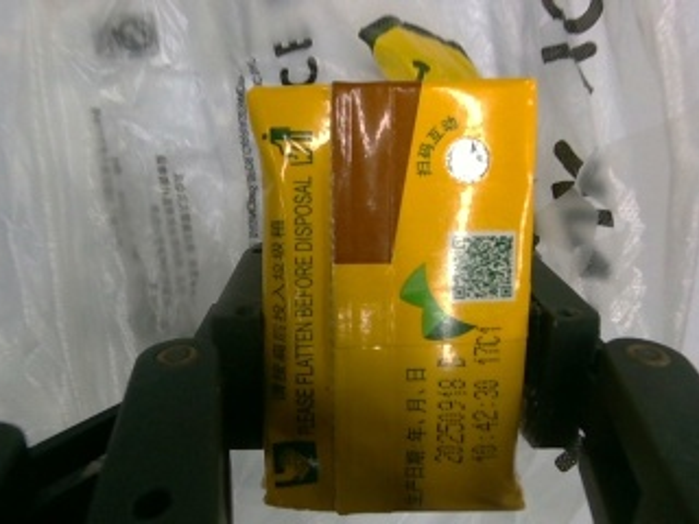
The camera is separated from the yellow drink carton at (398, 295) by 6.9 centimeters.
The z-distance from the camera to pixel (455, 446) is 7.3 centimeters.
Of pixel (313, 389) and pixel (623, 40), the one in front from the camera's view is pixel (313, 389).
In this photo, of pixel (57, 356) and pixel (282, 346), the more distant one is pixel (57, 356).
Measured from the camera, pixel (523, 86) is 6.6 centimeters away.
